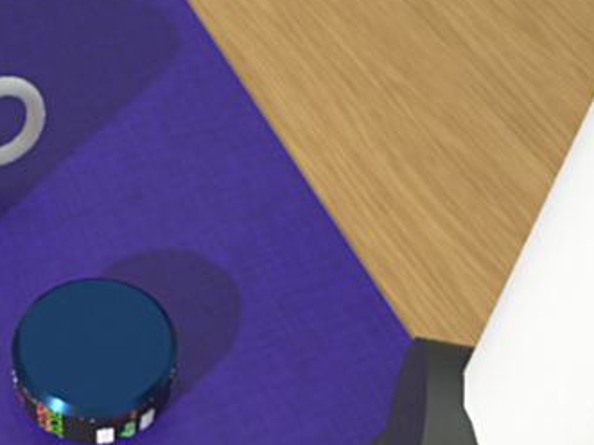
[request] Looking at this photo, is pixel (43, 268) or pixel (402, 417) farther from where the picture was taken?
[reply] pixel (43, 268)
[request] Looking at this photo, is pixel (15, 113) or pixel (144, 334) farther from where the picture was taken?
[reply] pixel (15, 113)
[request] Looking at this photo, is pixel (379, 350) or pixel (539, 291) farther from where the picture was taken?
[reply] pixel (379, 350)
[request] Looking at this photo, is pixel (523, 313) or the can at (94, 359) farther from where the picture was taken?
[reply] the can at (94, 359)
